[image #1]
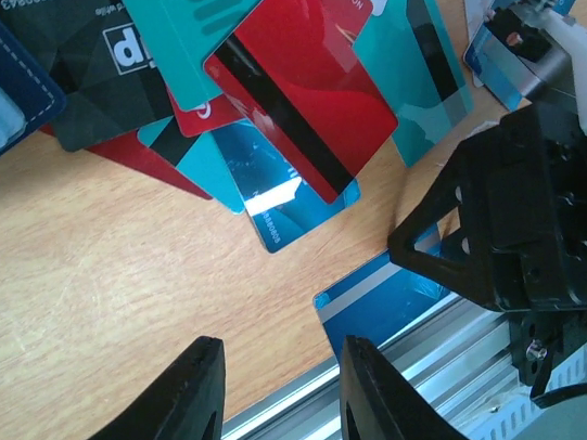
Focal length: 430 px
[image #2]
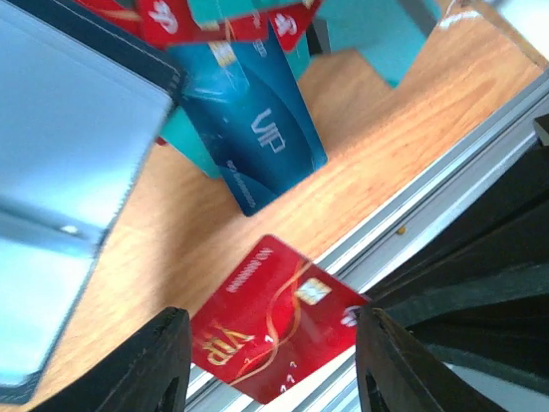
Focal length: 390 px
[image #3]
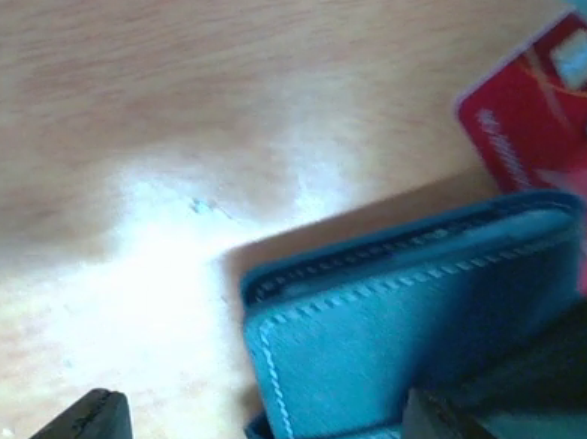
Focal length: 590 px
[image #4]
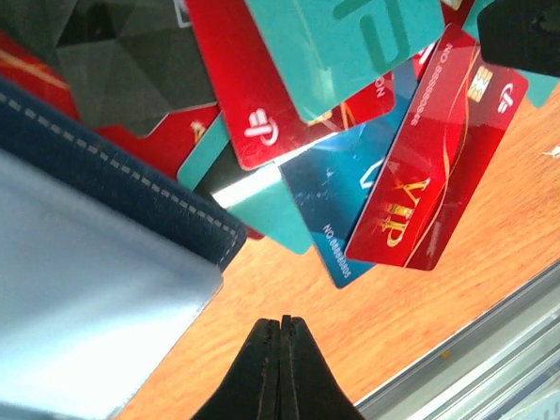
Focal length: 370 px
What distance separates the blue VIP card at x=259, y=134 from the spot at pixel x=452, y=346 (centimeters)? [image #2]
Around 11.7 cm

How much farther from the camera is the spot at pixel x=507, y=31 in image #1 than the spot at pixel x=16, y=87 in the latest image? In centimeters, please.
10.0 cm

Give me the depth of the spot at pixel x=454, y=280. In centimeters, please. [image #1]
Around 17.4 cm

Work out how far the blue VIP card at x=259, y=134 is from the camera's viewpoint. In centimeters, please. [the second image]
Around 18.4 cm

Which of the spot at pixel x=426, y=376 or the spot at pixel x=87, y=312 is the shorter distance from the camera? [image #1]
The spot at pixel x=87, y=312

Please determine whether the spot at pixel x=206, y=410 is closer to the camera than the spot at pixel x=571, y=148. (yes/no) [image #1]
Yes

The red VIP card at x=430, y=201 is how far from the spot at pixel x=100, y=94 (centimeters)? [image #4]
Around 12.0 cm

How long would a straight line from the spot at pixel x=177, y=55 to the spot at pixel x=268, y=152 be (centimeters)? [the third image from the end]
Around 6.0 cm

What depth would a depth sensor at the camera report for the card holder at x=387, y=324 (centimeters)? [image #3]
Around 12.4 cm

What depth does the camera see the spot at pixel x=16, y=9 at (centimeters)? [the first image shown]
Around 12.6 cm

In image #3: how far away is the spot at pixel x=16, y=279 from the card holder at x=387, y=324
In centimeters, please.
Around 7.5 cm

